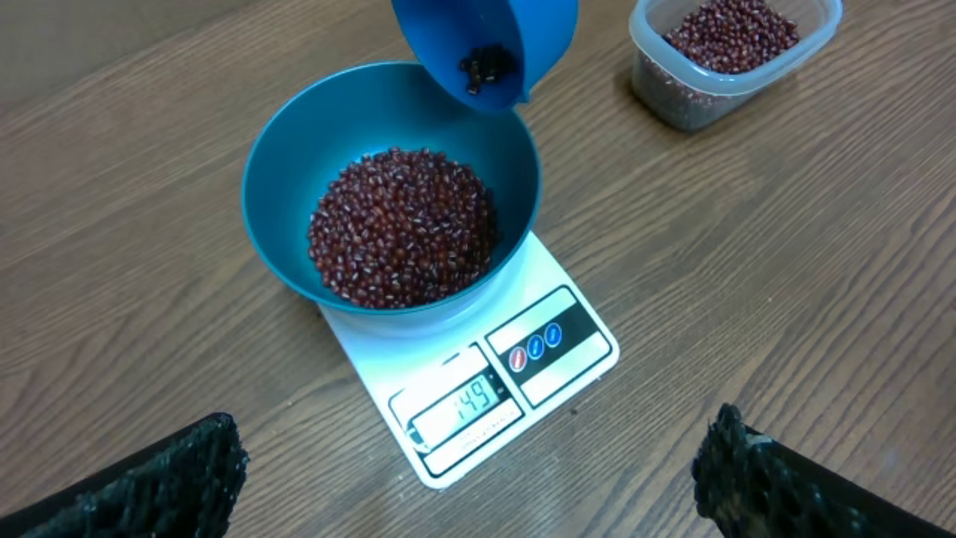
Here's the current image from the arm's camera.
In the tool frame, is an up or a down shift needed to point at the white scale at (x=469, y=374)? Down
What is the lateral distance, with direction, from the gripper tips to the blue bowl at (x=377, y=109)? Left 2.7 inches
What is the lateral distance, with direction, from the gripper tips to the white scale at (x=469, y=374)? Left 0.2 inches
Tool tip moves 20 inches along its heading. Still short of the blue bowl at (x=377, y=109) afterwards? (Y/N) N
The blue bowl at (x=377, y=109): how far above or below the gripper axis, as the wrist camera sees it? Up 1.0 inches
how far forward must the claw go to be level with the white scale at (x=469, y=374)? Around 7.0 inches
